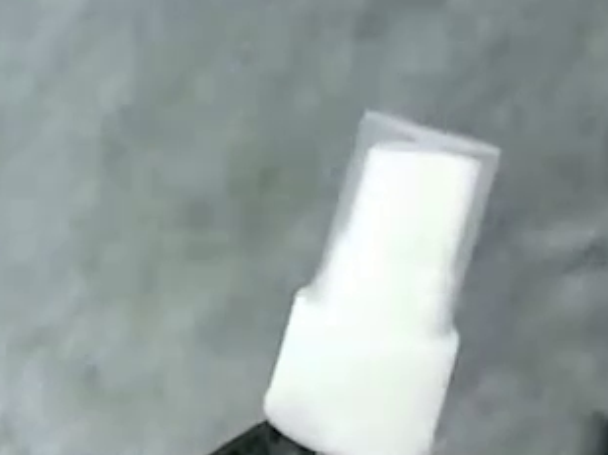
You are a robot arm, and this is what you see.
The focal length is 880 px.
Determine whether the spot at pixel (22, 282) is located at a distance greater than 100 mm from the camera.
Yes
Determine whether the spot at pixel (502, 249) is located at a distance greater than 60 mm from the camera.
Yes
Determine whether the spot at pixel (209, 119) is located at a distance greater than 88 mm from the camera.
Yes
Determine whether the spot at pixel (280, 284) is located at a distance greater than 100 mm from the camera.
Yes
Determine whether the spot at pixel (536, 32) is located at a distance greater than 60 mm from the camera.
Yes
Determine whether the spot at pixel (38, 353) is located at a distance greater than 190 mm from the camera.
No
